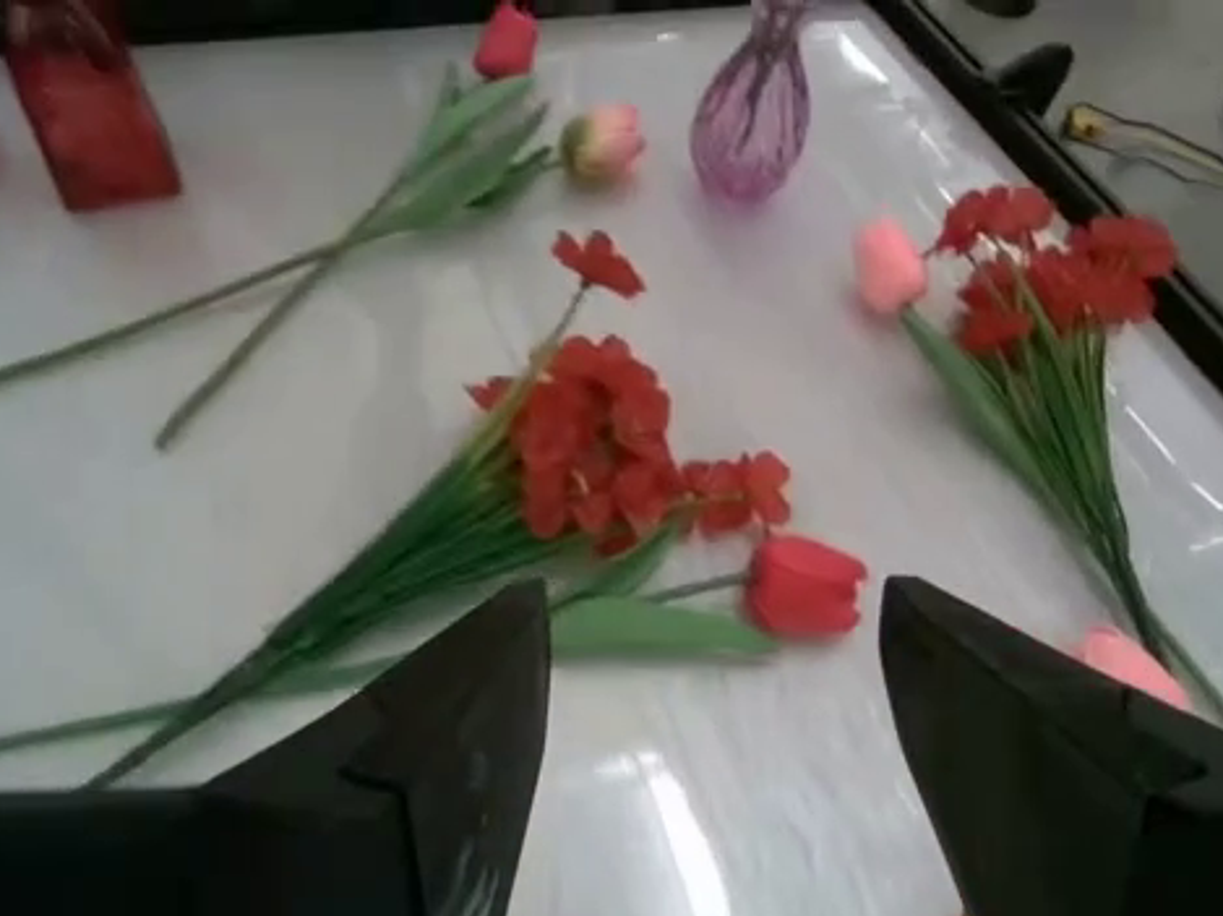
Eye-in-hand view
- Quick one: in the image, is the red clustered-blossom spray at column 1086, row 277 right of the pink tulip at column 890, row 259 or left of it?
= right
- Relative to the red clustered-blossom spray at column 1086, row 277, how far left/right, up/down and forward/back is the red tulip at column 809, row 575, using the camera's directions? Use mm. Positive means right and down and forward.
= -158, 135, -101
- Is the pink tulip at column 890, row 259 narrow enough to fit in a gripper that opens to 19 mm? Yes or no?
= no
